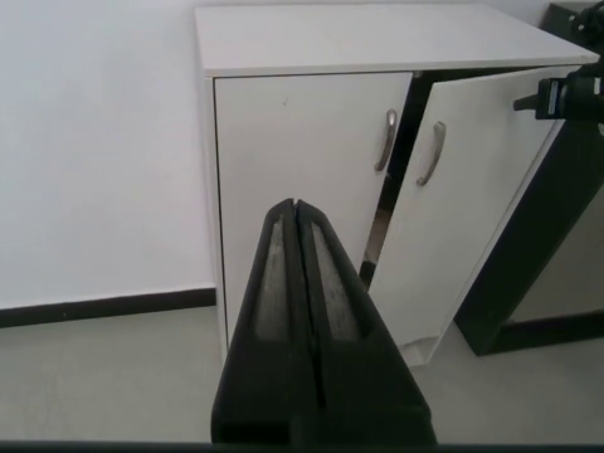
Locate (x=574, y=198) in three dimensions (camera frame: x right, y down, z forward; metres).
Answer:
(0.565, -0.059, 0.917)

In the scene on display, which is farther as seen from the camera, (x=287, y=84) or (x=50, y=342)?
(x=50, y=342)

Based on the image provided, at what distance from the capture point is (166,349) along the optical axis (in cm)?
116.4

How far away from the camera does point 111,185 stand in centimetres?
93.5

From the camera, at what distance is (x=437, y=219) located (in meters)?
0.816

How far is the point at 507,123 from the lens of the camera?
70.2 cm

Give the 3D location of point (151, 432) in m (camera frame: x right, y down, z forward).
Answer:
(-0.382, 0.523, 1.003)

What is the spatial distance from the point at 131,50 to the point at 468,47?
58.9cm

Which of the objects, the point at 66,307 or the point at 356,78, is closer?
the point at 356,78

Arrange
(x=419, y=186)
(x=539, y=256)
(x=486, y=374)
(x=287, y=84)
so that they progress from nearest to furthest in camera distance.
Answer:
(x=287, y=84) < (x=419, y=186) < (x=539, y=256) < (x=486, y=374)

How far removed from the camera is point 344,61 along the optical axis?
1.822ft

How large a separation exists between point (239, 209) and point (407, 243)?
0.365 m

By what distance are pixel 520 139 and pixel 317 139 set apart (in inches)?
14.31

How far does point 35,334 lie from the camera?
3.733 ft

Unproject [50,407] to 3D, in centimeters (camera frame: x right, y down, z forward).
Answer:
(-66.1, 47.6, 101.4)

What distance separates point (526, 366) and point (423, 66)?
42.40 inches

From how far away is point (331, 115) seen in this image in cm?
59.3

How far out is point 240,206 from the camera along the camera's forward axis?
656 millimetres

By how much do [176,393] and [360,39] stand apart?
963mm

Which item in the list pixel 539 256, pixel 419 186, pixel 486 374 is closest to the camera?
pixel 419 186

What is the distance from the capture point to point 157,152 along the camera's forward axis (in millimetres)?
911

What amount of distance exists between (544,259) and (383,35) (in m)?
0.670
